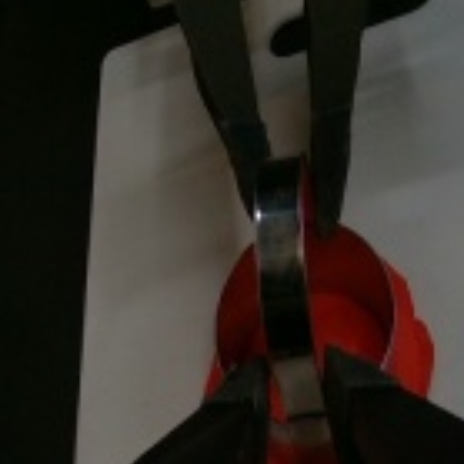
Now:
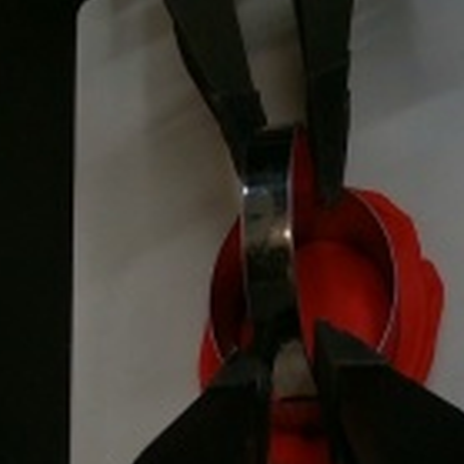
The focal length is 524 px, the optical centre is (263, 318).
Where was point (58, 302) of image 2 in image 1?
[70, 330]
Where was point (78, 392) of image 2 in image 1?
[85, 417]
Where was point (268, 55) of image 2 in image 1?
[279, 118]
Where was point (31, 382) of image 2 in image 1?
[40, 404]
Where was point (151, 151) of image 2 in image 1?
[166, 197]
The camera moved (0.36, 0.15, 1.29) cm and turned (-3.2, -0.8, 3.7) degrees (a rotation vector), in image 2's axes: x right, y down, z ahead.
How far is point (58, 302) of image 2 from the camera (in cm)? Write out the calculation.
Same point in image 1: (70, 330)
Lens distortion: small
Corrected for the turn = (70, 330) rotated by (3.2, 0.8, -3.7) degrees = (79, 313)
Shift in x = 79 - 58 = 21 px
Pixels from centre = 79 - 263 = -184 px
Depth = (focal length · move right - pixels from centre · move ahead) / shift = (524 · 0.36 - (-184) · 1.29) / 21 = (188.64 - (-237.36)) / 21 = 426 / 21 = 20.3 cm
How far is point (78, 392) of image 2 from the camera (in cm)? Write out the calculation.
Same point in image 1: (85, 417)
Lens distortion: small, but non-square pixels can throw off triangulation
Depth ≈ 19.3 cm
